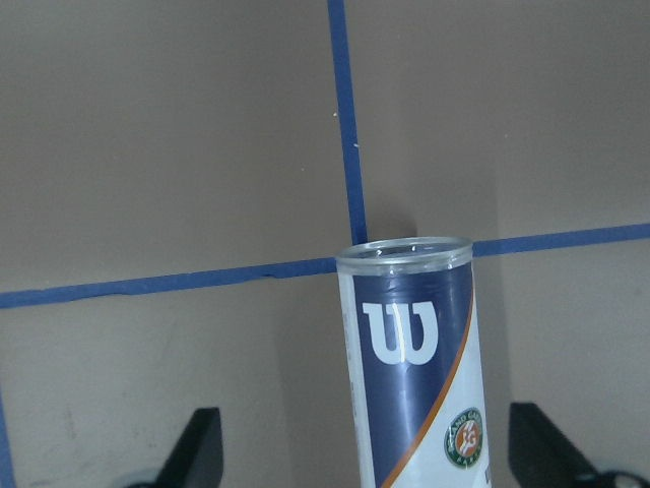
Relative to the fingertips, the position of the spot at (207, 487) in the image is lower.
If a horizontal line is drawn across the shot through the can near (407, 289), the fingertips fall below it.
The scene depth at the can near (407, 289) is 22.4 cm.
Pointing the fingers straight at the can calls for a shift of 2.6 cm to the right and 2.9 cm up.
